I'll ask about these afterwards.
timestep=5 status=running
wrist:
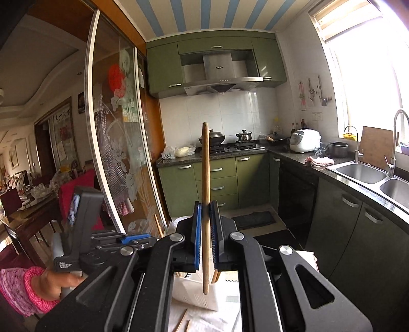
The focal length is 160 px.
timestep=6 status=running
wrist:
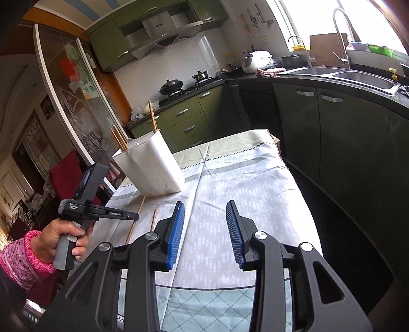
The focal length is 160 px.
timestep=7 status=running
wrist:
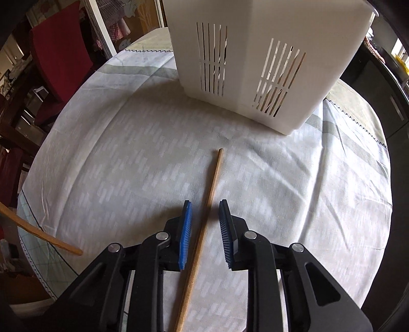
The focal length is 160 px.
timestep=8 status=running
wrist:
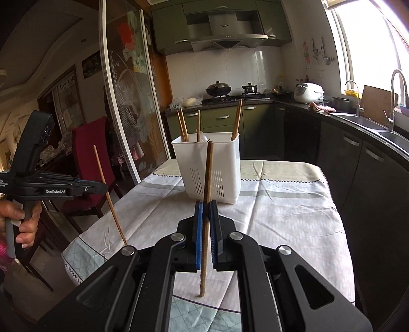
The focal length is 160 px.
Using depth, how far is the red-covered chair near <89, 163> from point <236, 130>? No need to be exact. 1.0 m
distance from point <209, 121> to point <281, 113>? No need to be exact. 0.8 m
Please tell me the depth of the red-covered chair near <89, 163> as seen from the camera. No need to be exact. 0.9 m
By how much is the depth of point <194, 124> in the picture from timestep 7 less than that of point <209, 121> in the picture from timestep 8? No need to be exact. 1.6 m
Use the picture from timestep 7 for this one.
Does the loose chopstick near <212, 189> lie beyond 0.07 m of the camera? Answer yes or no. yes
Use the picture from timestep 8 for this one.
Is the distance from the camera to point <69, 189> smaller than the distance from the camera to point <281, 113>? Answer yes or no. yes
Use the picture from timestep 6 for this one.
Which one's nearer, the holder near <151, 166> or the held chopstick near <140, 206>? the holder
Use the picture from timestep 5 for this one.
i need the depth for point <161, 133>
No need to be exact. 2.1 m
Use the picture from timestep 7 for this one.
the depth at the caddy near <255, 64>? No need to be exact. 0.1 m
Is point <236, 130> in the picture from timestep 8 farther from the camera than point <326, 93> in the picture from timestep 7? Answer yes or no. yes
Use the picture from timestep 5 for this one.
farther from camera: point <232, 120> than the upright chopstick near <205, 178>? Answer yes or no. yes
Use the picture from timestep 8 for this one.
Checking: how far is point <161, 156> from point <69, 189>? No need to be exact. 1.5 m
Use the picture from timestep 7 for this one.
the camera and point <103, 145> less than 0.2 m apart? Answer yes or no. yes
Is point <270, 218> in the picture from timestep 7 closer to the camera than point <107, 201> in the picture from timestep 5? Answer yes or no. yes
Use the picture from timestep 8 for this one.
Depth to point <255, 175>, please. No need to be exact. 0.5 m
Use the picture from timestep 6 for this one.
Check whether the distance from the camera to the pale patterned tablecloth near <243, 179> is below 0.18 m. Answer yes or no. no
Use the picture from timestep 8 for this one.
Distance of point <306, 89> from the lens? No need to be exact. 1.1 m
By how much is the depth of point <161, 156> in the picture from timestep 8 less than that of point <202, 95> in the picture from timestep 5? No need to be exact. 0.5 m
